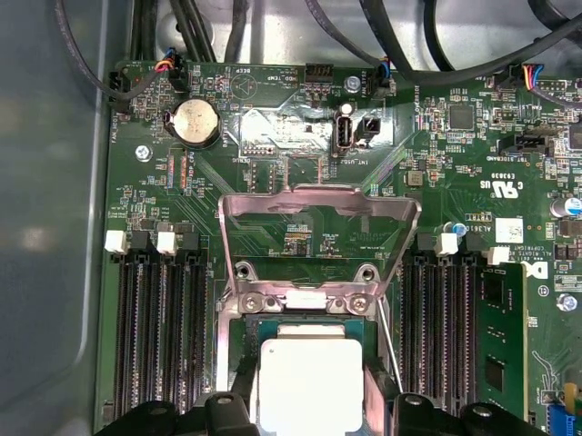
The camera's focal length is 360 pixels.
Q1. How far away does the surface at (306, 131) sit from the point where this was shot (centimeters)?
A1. 16.6 centimeters.

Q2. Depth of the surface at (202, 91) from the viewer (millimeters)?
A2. 166 millimeters.

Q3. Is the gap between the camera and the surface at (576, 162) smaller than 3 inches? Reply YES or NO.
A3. NO.

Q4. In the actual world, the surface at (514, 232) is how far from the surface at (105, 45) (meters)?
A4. 0.205 meters.

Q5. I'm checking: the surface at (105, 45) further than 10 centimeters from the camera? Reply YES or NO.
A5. YES.

